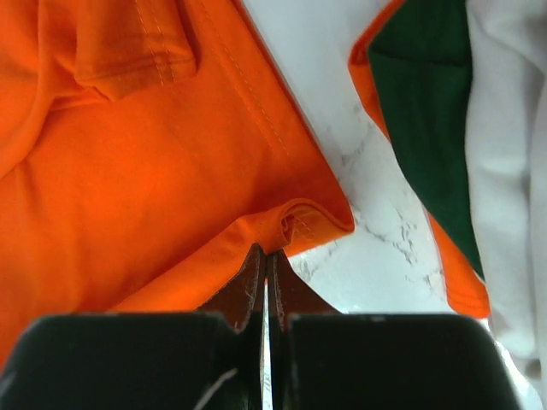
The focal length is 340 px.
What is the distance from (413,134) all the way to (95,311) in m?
0.243

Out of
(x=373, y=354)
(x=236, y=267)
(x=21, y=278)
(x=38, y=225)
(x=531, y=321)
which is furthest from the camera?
(x=21, y=278)

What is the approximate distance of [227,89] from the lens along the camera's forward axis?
0.513ft

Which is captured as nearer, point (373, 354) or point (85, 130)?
point (373, 354)

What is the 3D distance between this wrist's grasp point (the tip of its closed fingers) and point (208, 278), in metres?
0.042

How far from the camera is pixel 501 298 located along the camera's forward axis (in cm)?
11.9

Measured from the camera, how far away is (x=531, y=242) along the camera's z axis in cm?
11.1

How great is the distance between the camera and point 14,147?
18.1cm

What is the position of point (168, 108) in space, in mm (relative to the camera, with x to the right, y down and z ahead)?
(-52, -49, 168)

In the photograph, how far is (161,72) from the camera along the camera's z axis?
5.86 inches

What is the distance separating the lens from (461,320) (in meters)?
0.034

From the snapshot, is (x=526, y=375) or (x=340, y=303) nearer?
(x=526, y=375)

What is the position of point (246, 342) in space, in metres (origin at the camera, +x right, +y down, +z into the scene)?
(-0.003, 0.019, 0.045)

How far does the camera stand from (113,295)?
23.4 cm

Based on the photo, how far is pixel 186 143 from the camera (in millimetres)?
173

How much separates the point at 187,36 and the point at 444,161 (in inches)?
4.74

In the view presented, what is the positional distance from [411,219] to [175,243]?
0.134 metres

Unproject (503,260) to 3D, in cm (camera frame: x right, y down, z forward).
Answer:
(8.2, 1.9, 11.6)

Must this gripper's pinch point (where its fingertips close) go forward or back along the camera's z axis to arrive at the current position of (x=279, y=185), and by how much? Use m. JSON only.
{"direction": "forward", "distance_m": 0.021}

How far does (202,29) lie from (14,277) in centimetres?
23.5

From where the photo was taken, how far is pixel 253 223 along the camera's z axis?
6.29 inches

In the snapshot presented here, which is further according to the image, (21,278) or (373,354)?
(21,278)

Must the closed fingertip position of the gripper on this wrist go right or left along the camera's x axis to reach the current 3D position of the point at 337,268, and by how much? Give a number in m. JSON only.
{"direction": "right", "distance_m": 0.038}

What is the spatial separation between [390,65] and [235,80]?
2.77 inches

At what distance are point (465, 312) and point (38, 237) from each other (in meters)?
0.267

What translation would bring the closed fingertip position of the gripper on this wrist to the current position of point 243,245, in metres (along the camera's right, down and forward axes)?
(-0.012, -0.001, 0.017)

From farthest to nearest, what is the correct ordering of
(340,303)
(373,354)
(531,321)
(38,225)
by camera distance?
(38,225), (340,303), (531,321), (373,354)
